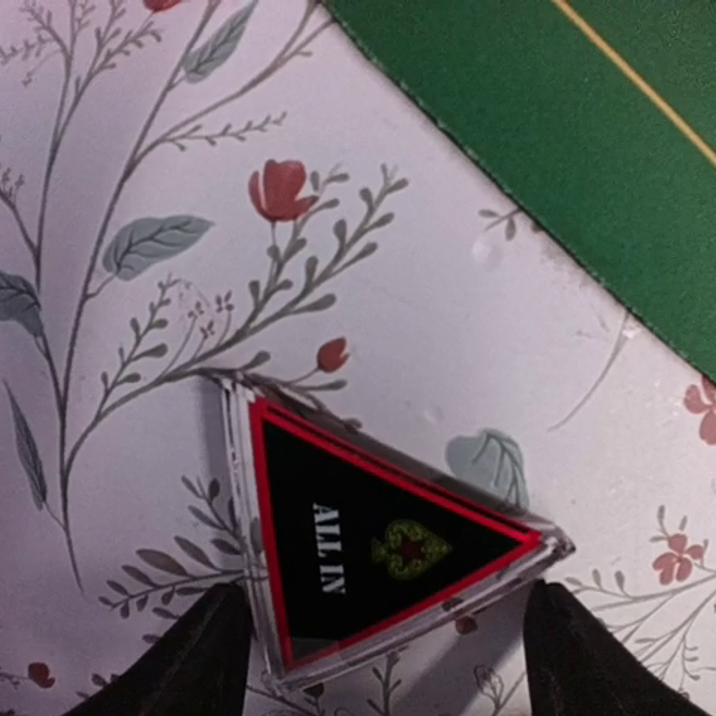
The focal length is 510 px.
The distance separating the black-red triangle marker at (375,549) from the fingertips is 1.8 centimeters.
